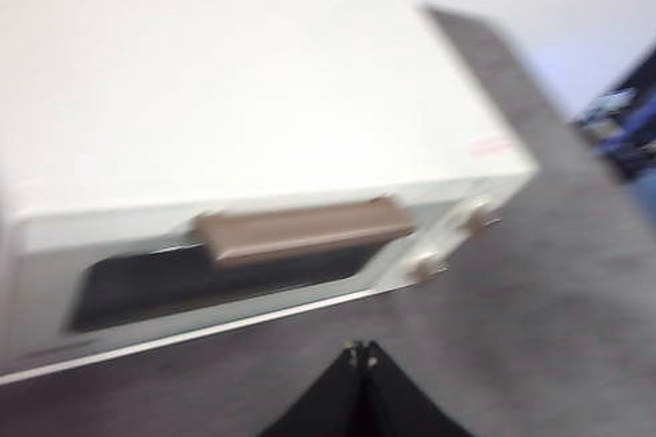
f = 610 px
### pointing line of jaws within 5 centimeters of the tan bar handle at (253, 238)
no

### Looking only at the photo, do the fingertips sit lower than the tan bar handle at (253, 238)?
yes

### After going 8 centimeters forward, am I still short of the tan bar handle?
yes

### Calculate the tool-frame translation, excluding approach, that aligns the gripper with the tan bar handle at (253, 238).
5.5 centimeters to the left and 3.2 centimeters down

